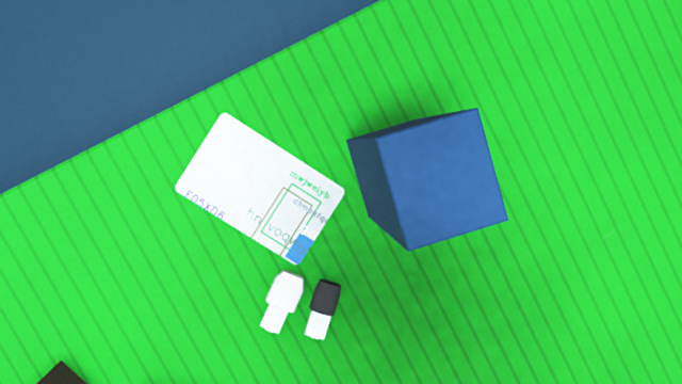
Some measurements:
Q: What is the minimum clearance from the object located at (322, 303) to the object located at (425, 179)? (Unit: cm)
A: 4 centimetres
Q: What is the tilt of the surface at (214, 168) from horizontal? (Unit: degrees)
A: 0°
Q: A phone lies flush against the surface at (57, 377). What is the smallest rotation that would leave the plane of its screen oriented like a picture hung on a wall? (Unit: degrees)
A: 0°
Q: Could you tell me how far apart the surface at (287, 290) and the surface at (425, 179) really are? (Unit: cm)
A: 15 centimetres
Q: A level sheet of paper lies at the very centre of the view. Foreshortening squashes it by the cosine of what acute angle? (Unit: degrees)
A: 6°
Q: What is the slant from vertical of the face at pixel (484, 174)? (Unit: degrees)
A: 90°
